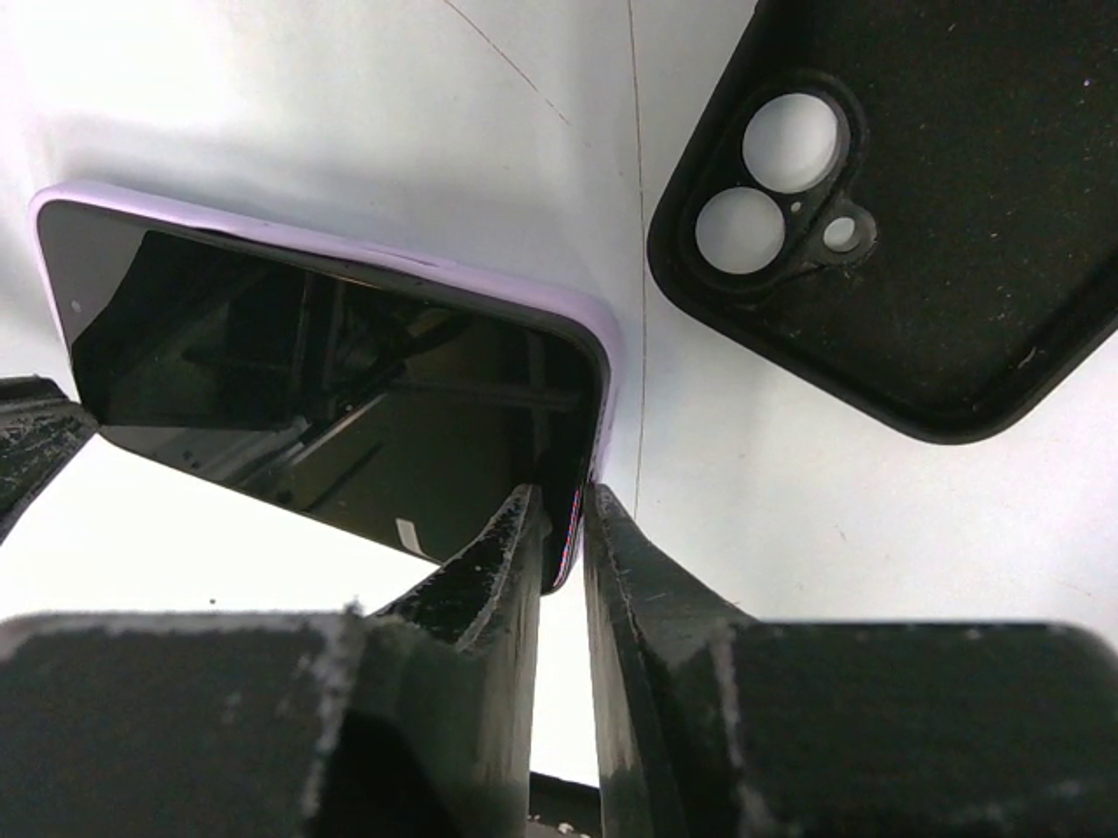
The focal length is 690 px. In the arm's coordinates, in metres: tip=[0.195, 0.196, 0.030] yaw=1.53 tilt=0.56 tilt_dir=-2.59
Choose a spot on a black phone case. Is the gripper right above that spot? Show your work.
Black phone case: at (972, 295)
Spot straight below the gripper: (562, 468)
Offset right in the image ≈ 0.075 m
Offset up in the image ≈ 0.045 m
Image right, in the arm's axes = (cos(yaw), sin(yaw)) = (cos(1.53), sin(1.53)) = (0.041, 0.999)
Image up, in the arm's axes = (-sin(yaw), cos(yaw)) = (-0.999, 0.041)
Move = offset right × image right + offset up × image up = 0.075 × (0.041, 0.999) + 0.045 × (-0.999, 0.041) = (-0.042, 0.077) m
Target = tip + move = (0.195, 0.196) + (-0.042, 0.077) = (0.153, 0.273) m
Distance to move = √((-0.042)² + 0.077²) = 0.088 m
Lined up (within 0.02 m)? 0.088 ≥ 0.02, so no
